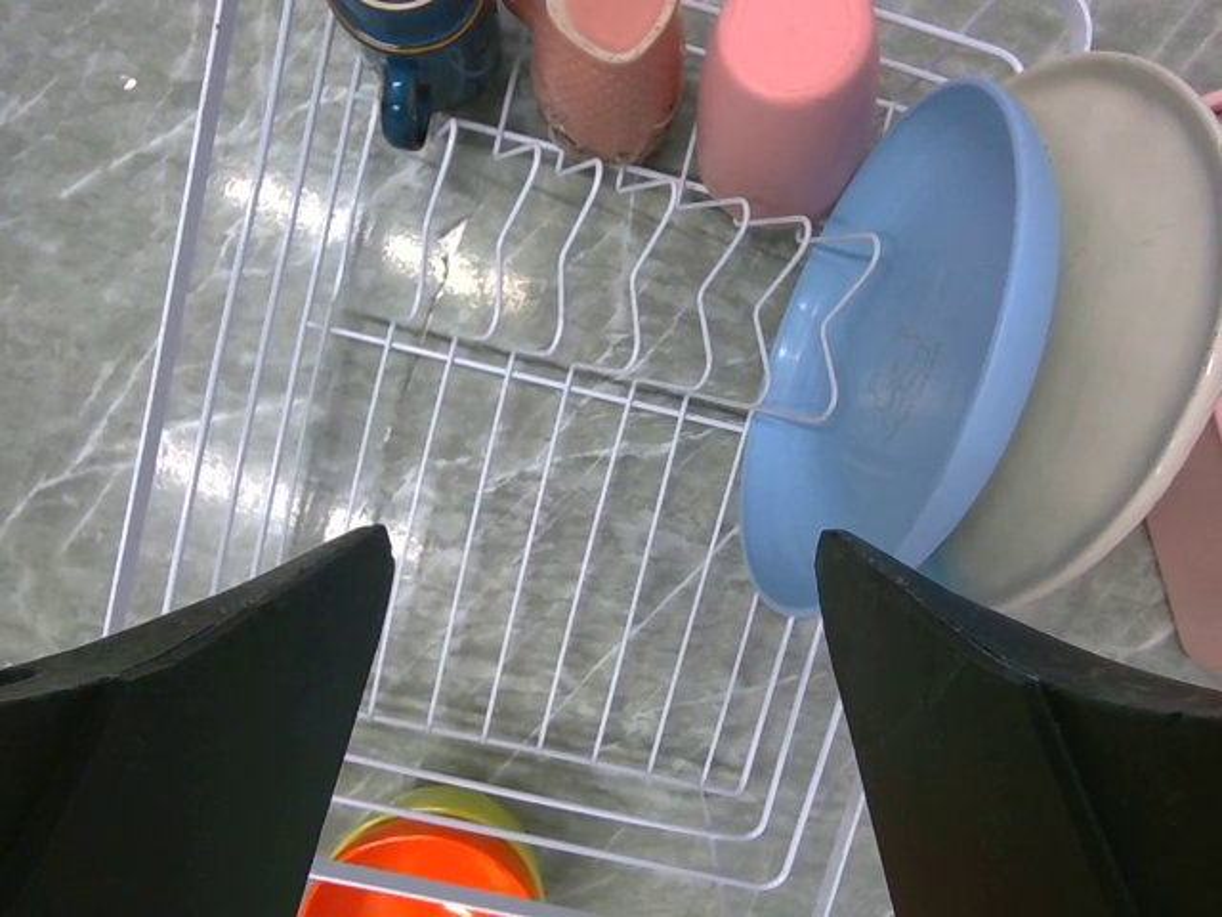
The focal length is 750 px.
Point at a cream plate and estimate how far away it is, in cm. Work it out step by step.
Position in the image: (1127, 344)
Edge pixels: (1052, 590), (1145, 61)
Apparent size = √((1145 - 1052)² + (590 - 61)²) = 537 px
Actual size ≈ 16.3 cm
Depth = focal length × actual size / apparent size = 750 × 16.3 / 537 = 22.8 cm
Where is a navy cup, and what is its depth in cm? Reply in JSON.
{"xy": [411, 48], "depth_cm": 29.0}
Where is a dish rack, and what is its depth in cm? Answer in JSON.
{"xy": [478, 478], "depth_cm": 39.9}
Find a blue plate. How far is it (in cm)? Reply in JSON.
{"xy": [898, 363], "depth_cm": 28.6}
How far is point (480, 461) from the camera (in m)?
0.398
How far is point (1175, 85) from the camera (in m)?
0.215
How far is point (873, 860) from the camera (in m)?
0.432
